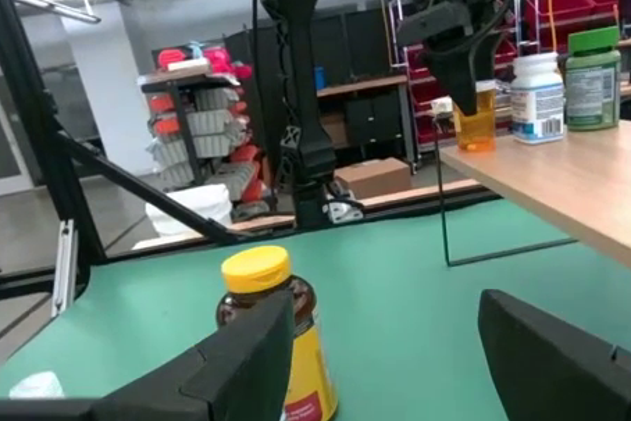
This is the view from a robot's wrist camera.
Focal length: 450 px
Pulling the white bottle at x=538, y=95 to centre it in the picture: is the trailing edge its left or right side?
right
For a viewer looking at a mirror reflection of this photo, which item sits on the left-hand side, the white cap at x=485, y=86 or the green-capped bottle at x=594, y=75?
the green-capped bottle
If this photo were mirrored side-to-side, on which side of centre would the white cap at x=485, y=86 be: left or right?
left
